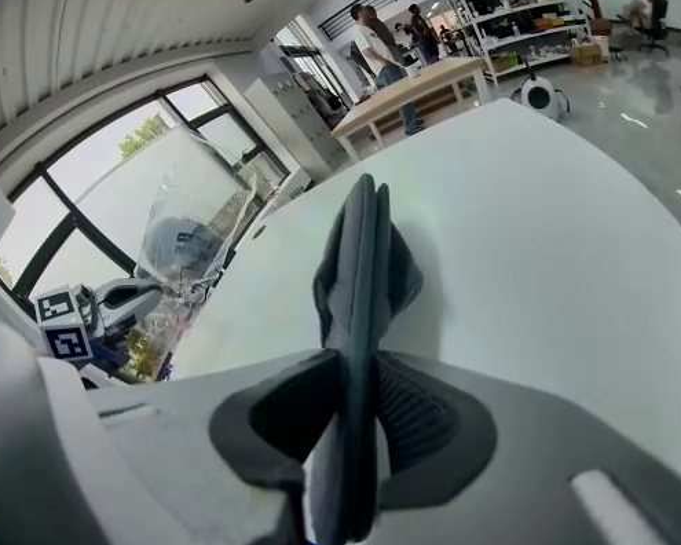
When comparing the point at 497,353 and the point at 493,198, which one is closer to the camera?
the point at 497,353

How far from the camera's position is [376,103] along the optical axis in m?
1.064

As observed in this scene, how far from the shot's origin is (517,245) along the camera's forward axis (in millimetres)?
133

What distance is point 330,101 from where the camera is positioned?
350.3cm

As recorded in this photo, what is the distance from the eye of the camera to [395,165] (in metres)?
0.338

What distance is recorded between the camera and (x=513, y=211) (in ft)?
0.489

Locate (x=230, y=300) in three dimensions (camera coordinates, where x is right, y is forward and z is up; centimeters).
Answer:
(-23.1, 41.3, -6.2)

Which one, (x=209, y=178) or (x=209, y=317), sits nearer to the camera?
(x=209, y=317)

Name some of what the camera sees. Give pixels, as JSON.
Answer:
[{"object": "blown-out window", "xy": [106, 194]}]

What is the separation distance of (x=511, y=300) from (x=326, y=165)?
3396 mm

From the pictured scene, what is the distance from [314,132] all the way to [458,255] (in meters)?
3.511

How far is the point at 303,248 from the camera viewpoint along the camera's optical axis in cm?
35.1

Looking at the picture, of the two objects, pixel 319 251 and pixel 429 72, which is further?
pixel 429 72

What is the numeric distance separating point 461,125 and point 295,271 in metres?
0.394

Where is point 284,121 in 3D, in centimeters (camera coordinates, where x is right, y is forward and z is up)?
(-86.4, 252.7, 217.1)

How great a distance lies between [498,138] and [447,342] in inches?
11.58

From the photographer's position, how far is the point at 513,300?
11.6cm

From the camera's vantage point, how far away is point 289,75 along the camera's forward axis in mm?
2482
